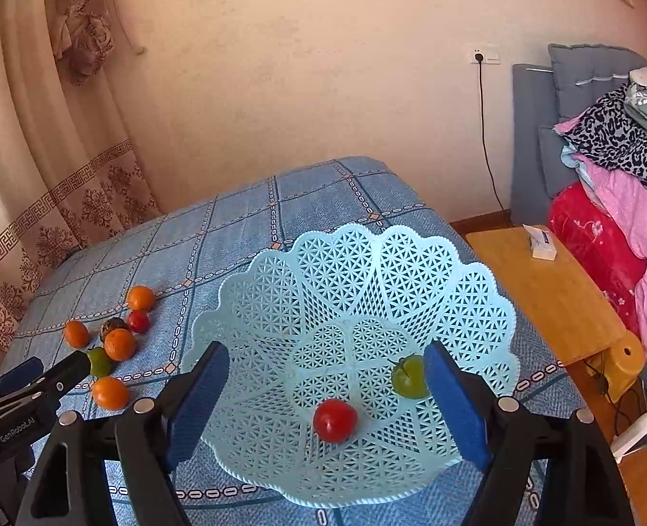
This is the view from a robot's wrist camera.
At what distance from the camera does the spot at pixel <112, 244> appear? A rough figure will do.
53 centimetres
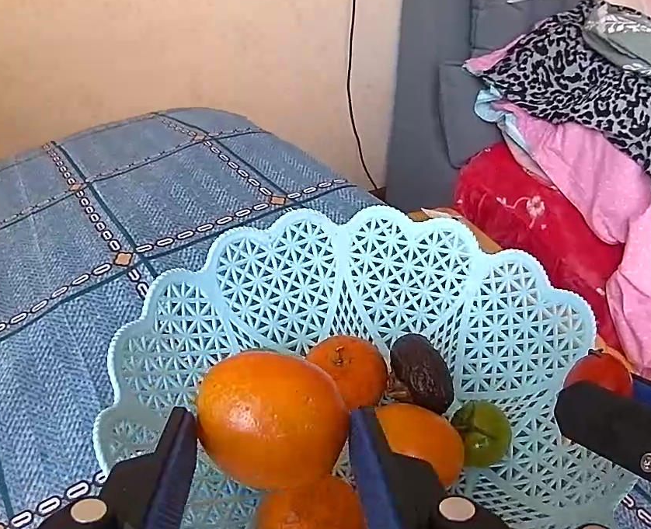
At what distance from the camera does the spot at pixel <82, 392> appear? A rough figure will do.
22 centimetres
